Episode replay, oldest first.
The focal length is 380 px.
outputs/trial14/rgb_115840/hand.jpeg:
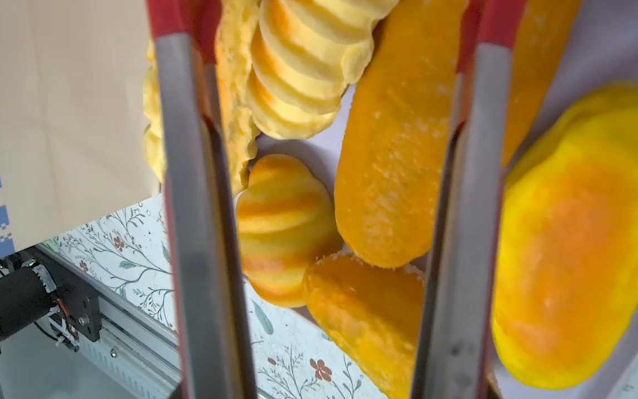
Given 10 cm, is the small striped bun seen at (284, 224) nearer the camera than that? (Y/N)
N
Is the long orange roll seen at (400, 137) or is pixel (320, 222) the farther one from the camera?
Pixel (320, 222)
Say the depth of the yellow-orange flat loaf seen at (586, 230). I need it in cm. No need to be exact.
About 13 cm
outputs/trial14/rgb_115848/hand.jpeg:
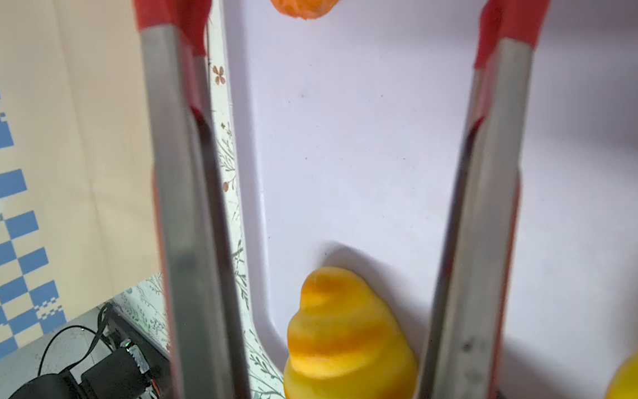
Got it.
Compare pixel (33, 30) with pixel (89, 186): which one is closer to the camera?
Pixel (33, 30)
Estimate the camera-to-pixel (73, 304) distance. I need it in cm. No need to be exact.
About 24 cm
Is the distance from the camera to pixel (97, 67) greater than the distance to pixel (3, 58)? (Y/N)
Y
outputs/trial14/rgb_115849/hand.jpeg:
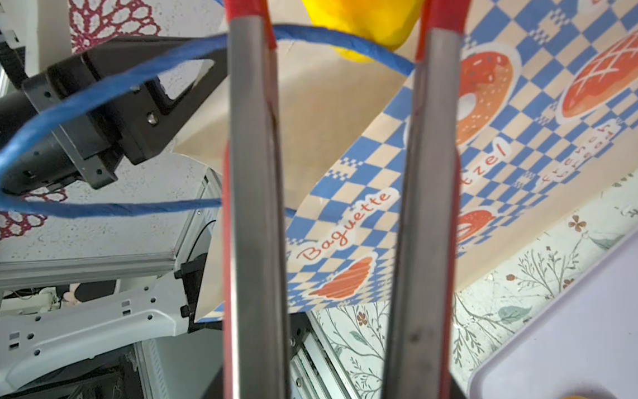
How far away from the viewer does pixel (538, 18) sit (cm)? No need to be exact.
About 12 cm
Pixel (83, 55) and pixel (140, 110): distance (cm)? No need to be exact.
About 4 cm
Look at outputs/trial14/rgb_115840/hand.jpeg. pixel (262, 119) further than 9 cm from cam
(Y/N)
Y
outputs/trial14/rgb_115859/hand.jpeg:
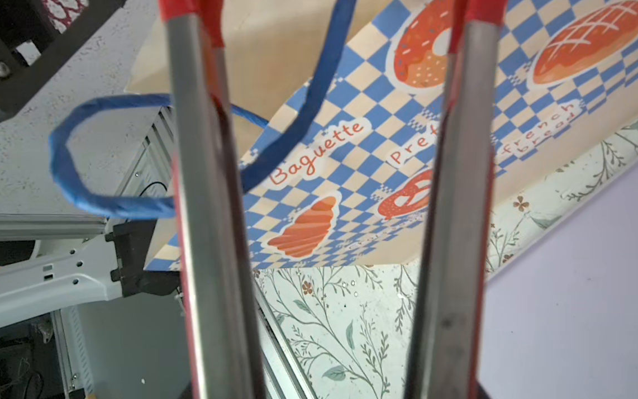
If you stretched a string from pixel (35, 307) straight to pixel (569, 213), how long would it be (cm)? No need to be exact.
About 54 cm
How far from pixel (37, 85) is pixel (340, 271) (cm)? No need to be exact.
About 34 cm
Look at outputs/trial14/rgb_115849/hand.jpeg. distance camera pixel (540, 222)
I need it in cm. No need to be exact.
About 30 cm
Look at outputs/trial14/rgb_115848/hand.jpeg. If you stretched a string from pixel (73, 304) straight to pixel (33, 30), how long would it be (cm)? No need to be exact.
About 15 cm
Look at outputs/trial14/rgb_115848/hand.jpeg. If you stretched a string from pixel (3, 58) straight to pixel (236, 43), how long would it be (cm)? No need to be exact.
About 10 cm
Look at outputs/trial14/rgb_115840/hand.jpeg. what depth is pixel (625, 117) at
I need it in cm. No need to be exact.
About 12 cm
